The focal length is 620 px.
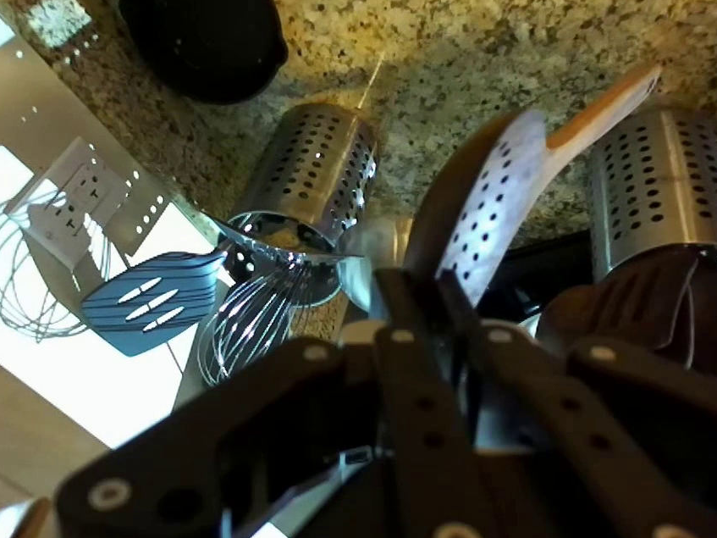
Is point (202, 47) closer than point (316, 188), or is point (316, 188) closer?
point (316, 188)

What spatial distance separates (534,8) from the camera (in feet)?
1.752

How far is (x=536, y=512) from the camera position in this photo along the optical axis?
0.086m

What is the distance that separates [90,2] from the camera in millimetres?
572

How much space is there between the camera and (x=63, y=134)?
1.819 feet

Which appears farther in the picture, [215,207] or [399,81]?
[215,207]

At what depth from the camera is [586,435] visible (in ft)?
0.299

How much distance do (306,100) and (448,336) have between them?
0.537 metres

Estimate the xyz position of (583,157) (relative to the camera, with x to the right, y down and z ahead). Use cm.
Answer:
(21.6, -10.8, 61.9)

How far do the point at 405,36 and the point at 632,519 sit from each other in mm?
553

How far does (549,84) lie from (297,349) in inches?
20.64

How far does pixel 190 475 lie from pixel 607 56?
561 mm

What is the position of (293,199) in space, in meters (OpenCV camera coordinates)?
(-0.056, -0.059, 0.523)

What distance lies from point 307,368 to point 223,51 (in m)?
0.563

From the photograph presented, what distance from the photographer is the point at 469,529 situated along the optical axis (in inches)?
2.85

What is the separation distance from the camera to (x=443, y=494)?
0.078m

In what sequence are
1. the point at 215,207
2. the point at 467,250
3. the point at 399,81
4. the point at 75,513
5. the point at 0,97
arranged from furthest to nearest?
the point at 215,207
the point at 399,81
the point at 0,97
the point at 467,250
the point at 75,513

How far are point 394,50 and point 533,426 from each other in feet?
1.757

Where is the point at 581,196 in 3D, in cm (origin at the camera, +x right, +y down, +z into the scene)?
(22.6, -7.3, 65.3)

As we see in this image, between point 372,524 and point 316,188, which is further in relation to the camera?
point 316,188

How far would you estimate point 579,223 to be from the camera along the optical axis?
2.222 ft

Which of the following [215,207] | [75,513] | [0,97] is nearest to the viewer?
[75,513]

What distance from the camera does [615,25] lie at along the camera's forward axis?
0.530 m
